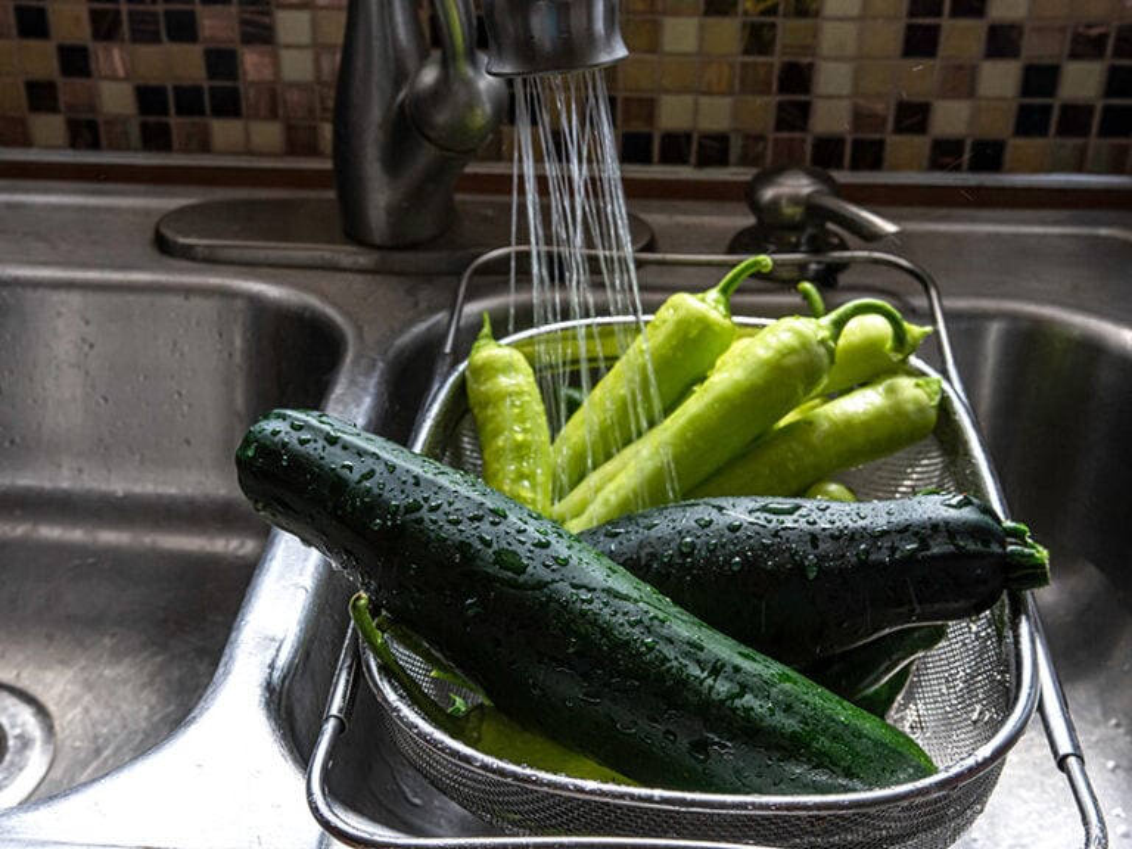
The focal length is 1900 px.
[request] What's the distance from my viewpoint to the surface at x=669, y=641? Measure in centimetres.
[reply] 57.4 cm
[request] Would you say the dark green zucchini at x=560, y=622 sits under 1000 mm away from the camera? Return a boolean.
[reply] True
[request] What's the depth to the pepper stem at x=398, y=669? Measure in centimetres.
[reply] 59.6 cm
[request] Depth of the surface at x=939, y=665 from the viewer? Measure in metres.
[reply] 0.669 m
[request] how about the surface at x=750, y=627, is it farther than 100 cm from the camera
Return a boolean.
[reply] False
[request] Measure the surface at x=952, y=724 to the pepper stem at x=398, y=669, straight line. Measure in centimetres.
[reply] 19.2 cm
